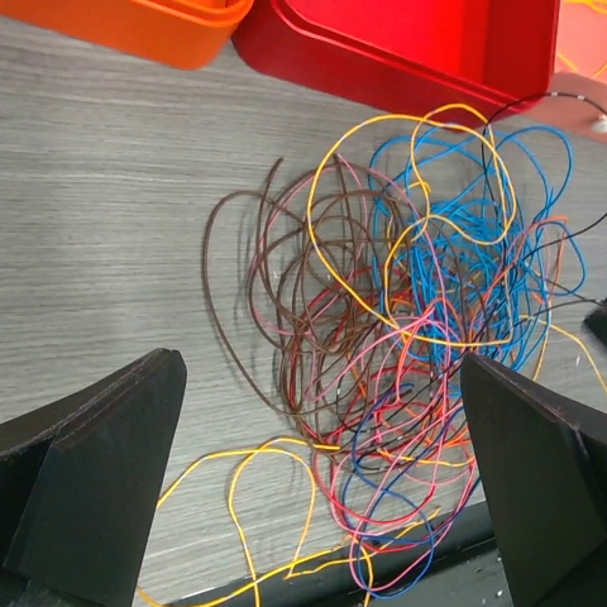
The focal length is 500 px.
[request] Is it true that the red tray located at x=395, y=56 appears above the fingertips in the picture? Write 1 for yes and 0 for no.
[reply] 1
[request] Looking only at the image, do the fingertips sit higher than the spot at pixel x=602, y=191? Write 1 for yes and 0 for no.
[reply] 0
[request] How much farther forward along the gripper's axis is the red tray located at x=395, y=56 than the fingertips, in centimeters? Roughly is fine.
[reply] Roughly 17 cm
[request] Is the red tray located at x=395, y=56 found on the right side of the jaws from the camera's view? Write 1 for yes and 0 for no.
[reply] 1
